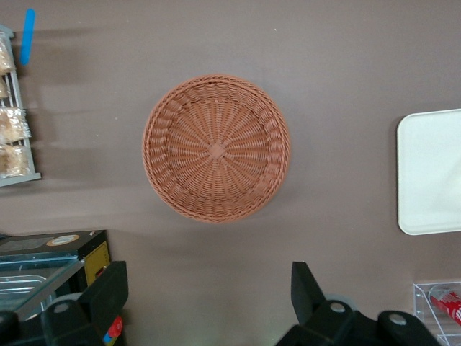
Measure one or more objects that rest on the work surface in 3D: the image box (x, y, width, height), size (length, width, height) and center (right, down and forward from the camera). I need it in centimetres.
- round wicker basket: [143, 75, 147, 148], [28.3, 28.3, 5.4], [-2.8, -4.7, 58.1] cm

